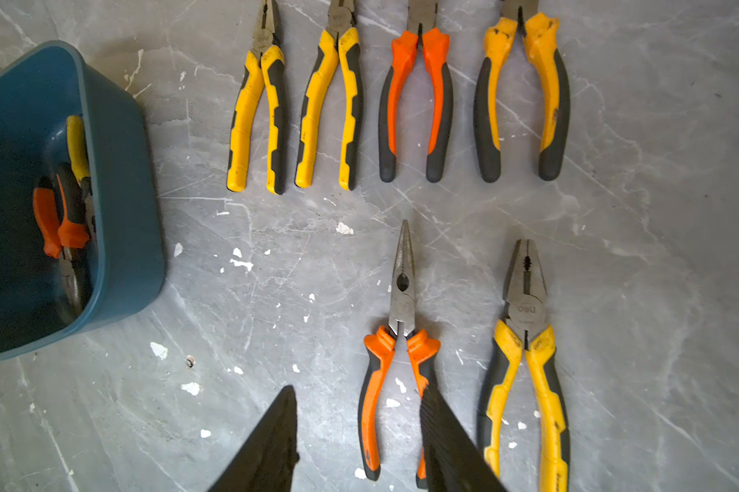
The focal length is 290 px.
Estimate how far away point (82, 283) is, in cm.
28.7
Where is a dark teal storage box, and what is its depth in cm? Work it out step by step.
Location: (124, 180)
Endpoints: (30, 51), (76, 333)
Size in the image = √((76 − 30)² + (333 − 51)²) = 286 px
Physical size ≈ 24.9 cm
Distance = focal length × physical size / size in the image = 290 × 24.9 / 286 = 25.2 cm
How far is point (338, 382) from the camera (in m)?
0.22
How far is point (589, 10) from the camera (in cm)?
20.7
